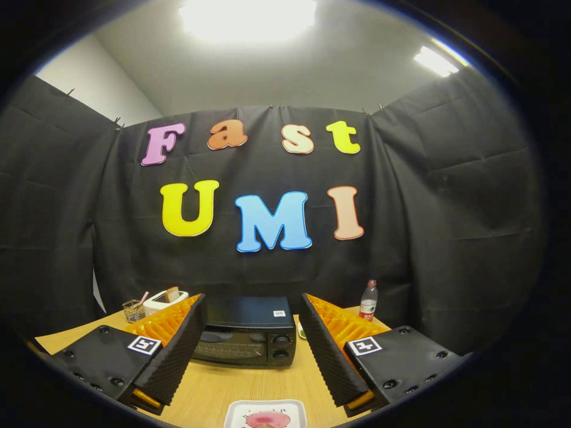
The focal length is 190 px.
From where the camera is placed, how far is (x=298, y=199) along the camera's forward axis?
35.23 inches

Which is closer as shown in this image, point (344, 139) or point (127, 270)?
point (127, 270)

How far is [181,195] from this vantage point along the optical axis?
820mm

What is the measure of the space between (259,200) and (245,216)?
0.11 m

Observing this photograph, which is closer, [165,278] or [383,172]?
[165,278]

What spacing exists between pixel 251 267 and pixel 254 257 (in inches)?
2.12

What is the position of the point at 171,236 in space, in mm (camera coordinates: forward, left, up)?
(779, 533, -121)

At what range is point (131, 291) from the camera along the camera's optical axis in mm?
669

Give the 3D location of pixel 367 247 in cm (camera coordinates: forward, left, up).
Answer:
(88.8, -41.9, -18.9)

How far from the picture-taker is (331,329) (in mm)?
88

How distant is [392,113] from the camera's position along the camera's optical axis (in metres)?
0.94

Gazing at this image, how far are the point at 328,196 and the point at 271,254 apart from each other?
1.363 ft

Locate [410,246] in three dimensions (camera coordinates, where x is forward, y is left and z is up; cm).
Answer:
(81.8, -65.0, -18.3)

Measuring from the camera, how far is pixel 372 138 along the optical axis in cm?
98.6

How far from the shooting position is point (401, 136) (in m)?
0.89

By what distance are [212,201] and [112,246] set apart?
64.6 centimetres

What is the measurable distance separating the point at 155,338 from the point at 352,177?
3.381ft

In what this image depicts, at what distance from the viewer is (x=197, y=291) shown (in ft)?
2.46

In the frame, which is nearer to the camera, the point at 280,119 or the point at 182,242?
the point at 182,242

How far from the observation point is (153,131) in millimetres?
860

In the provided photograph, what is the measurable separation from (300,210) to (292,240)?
0.523 ft
